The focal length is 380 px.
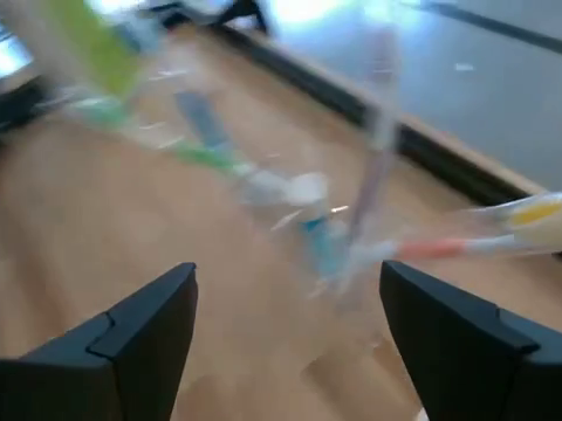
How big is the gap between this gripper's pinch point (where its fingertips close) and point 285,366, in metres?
0.18

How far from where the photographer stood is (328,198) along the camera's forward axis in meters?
0.33

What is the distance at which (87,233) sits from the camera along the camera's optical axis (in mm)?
371

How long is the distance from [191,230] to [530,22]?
1.91 m

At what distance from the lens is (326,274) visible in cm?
28.8

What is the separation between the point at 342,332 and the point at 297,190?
11.1cm

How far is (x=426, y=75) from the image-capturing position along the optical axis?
5.321ft

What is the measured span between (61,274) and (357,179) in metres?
0.29

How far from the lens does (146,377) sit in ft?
0.22

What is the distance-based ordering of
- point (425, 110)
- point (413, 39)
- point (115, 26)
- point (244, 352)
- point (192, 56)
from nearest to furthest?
point (244, 352)
point (115, 26)
point (192, 56)
point (425, 110)
point (413, 39)

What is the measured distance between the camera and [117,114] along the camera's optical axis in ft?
1.55

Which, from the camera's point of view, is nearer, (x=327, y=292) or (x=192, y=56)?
(x=327, y=292)

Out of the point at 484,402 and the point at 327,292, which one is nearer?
the point at 484,402

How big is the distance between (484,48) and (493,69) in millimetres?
138

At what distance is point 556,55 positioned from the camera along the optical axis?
1.52m

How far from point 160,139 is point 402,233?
0.28 metres

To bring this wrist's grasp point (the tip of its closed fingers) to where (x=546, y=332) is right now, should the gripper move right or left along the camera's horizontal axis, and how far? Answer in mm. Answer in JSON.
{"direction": "right", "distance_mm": 41}

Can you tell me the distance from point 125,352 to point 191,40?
548mm

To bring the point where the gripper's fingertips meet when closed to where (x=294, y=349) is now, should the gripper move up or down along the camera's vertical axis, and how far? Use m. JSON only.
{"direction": "down", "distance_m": 0.080}

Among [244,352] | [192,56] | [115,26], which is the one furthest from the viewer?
[192,56]

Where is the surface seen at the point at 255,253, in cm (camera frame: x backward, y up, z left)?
(-31.7, -3.6, 2.2)

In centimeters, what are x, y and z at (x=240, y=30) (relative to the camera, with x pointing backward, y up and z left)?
(-48.4, 23.3, 5.3)

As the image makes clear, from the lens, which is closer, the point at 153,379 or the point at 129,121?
the point at 153,379

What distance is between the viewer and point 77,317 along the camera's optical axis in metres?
0.32

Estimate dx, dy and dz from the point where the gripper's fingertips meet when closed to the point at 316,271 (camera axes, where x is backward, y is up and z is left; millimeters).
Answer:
(-183, -29, -23)

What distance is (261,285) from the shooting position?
11.77 inches

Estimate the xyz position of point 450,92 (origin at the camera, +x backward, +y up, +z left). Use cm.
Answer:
(-154.2, 47.1, -67.4)
